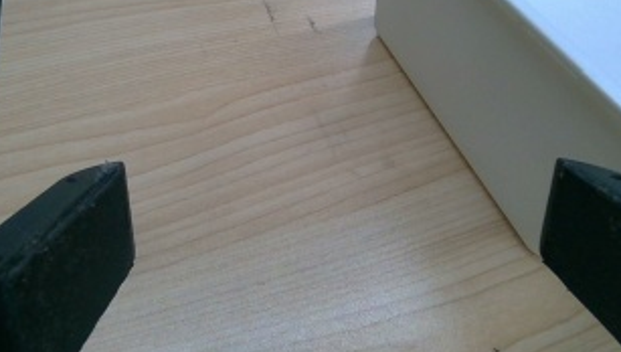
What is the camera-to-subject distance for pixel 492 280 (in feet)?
0.55

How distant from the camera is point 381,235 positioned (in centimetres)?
17.6

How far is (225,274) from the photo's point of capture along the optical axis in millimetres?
165

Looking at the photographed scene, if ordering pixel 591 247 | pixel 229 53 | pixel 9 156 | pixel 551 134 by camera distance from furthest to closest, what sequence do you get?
pixel 229 53
pixel 9 156
pixel 551 134
pixel 591 247

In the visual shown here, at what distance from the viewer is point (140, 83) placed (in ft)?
0.71

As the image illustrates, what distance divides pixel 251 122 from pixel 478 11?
0.11 meters

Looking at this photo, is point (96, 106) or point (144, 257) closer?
point (144, 257)

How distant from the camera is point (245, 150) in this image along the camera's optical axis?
197 millimetres

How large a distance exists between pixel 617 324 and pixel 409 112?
14.6 centimetres

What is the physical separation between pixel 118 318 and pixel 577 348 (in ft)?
0.52

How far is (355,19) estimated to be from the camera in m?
0.25

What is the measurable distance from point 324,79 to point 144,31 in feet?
0.35

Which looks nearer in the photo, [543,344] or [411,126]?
[543,344]

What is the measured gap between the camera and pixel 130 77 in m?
0.22

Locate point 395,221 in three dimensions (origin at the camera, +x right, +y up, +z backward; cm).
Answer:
(3.4, -1.8, -18.0)

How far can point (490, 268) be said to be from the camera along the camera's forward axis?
0.17 m

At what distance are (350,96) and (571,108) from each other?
0.357 feet

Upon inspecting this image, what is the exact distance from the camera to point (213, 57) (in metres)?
0.23

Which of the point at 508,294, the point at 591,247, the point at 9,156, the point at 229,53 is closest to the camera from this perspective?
the point at 591,247

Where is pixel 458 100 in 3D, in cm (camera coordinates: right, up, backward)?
(6.1, 3.2, -18.4)

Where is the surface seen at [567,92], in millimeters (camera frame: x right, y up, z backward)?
(72, 24, -125)

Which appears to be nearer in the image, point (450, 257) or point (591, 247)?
point (591, 247)

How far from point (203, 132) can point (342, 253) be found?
8.5cm
